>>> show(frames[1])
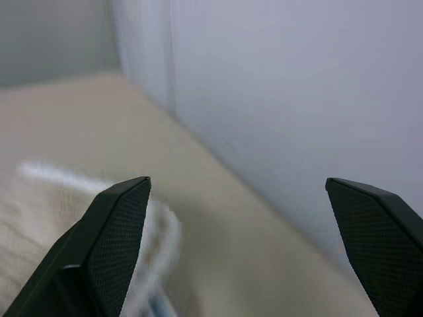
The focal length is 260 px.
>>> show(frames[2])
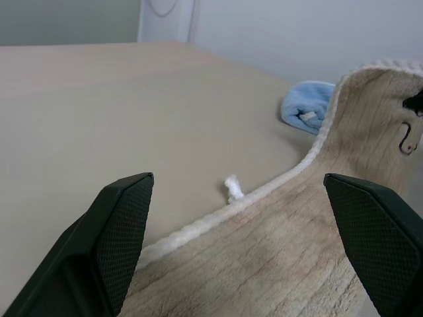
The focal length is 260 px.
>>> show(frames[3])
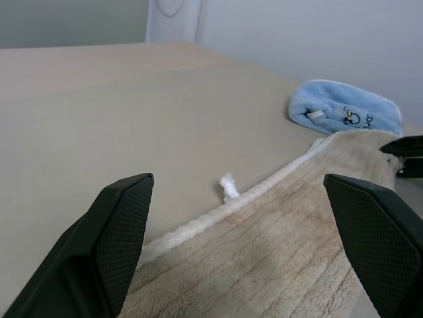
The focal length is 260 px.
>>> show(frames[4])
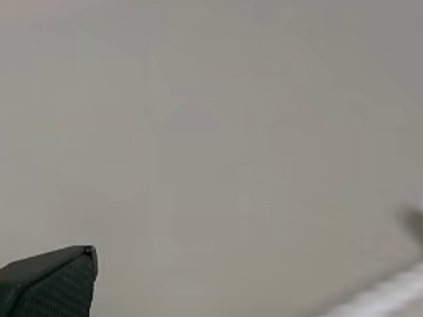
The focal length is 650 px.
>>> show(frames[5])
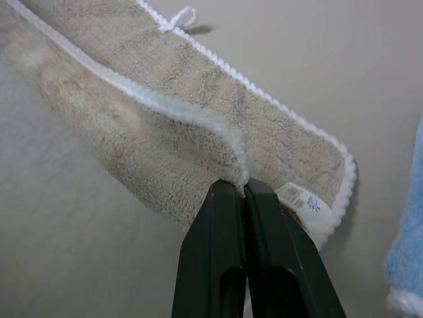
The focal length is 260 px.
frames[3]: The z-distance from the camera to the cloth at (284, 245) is 18.1 centimeters.
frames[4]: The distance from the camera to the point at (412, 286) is 20.2 centimeters.
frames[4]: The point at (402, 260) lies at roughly 22.0 centimeters from the camera.
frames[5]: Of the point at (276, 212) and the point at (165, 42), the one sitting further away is the point at (165, 42).
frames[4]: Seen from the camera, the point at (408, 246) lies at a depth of 22.8 centimeters.
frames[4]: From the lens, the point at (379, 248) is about 22.5 centimeters away.
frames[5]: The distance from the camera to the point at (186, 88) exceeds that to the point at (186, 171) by 7.3 centimeters.
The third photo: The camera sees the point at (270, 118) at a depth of 39.0 centimeters.
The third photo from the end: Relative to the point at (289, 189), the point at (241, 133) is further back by 8.7 centimeters.
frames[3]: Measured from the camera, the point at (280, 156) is 29.6 centimeters away.
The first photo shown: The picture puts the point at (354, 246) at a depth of 8.4 centimeters.
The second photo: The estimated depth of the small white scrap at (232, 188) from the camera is 22.0 centimeters.
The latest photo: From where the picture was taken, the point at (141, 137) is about 12.4 centimeters away.
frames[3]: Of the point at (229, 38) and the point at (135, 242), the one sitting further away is the point at (229, 38).
